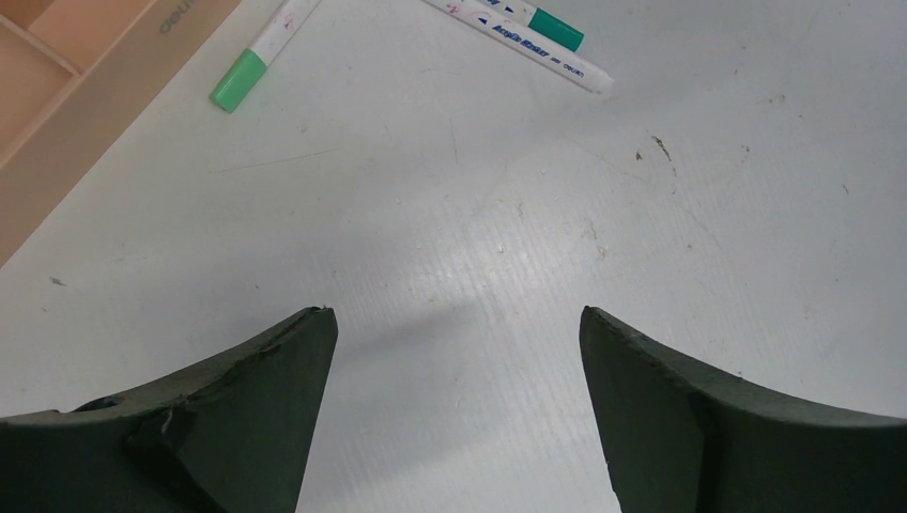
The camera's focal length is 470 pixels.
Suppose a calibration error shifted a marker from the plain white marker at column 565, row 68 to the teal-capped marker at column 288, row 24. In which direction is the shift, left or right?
left
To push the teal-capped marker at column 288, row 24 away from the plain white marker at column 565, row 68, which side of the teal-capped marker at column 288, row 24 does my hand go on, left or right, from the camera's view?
right
